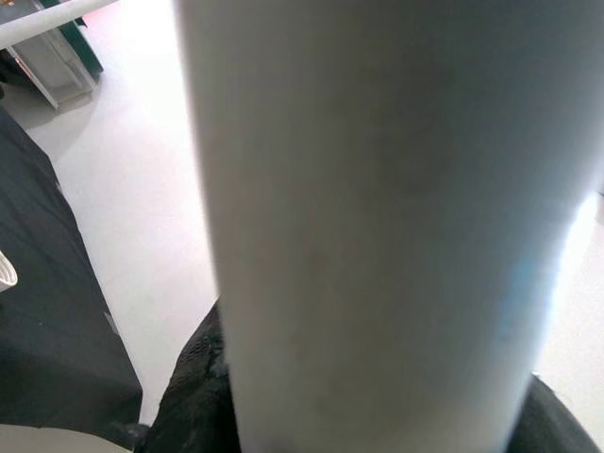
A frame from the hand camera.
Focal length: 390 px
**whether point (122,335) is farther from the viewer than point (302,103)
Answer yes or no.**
Yes.

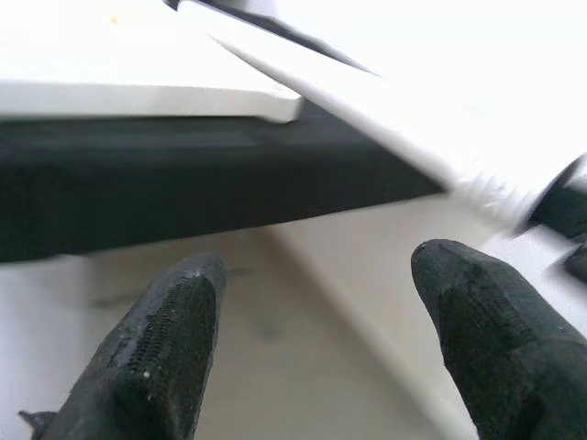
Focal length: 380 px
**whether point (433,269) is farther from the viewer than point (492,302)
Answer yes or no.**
Yes.

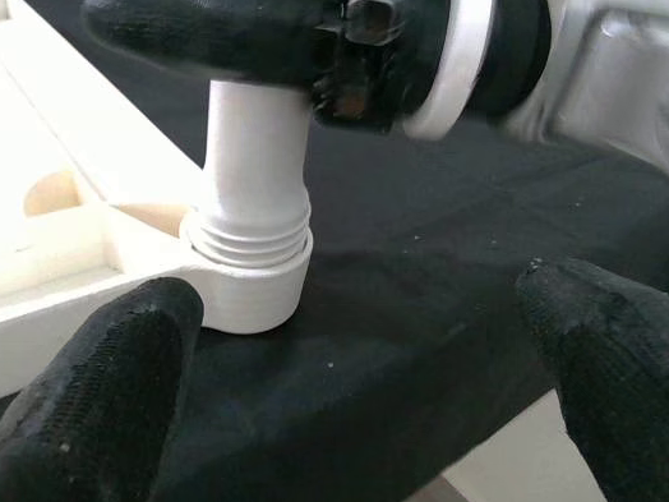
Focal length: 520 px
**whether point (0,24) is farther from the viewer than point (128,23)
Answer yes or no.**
Yes.

